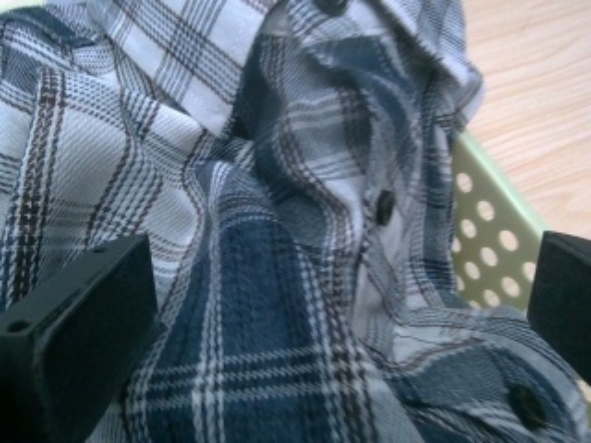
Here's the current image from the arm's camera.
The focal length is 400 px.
Straight-line distance, pixel (157, 167) to the shirt located at (281, 229): 5.3 cm.
The distance of the perforated basket wall located at (490, 229) from pixel (191, 200) is about 12.1 cm.
Pixel (335, 233) sits 11.0 cm from the camera.
The depth of the shirt located at (281, 229) is 8.9 cm.
The distance between the lens and the perforated basket wall located at (490, 229) is 16.5 cm.
A string stretched from pixel (183, 76) to pixel (335, 233) would measure 7.6 cm.
The range offset of pixel (440, 120) beyond pixel (300, 32) is 3.7 cm.
The distance between the lens and pixel (191, 200) is 12.2 cm.
